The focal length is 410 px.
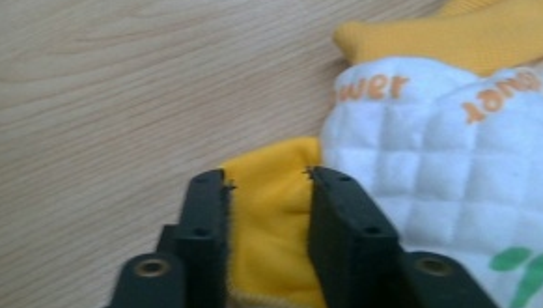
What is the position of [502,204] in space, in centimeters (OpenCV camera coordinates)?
(5.0, 1.1, 9.4)

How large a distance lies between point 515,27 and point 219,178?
0.097 metres

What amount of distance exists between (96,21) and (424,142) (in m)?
0.123

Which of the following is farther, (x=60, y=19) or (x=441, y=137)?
(x=60, y=19)

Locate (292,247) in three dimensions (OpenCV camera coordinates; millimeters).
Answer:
(5, 21, 93)

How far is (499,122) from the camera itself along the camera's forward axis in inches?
4.00

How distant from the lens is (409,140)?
0.091 m

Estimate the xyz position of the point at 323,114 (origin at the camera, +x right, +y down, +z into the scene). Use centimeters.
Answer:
(1.6, -1.2, 13.4)

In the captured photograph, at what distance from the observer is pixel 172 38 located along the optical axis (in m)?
0.146

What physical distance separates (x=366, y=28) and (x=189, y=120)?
59 mm

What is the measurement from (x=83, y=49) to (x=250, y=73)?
2.44 inches

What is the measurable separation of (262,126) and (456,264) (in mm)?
75

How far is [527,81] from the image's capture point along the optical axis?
3.85 inches

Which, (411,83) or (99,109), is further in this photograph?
(99,109)

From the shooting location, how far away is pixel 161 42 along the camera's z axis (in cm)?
14.6

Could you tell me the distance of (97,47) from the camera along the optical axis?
0.470 feet

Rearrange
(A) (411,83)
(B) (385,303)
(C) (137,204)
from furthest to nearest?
1. (C) (137,204)
2. (A) (411,83)
3. (B) (385,303)

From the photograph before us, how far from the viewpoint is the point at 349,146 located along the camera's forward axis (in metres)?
0.095

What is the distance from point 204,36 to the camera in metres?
0.147

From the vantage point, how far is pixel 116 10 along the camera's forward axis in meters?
0.152

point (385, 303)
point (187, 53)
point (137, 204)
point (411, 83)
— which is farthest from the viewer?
point (187, 53)

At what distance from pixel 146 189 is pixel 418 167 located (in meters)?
0.075

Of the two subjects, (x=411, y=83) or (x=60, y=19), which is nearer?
(x=411, y=83)
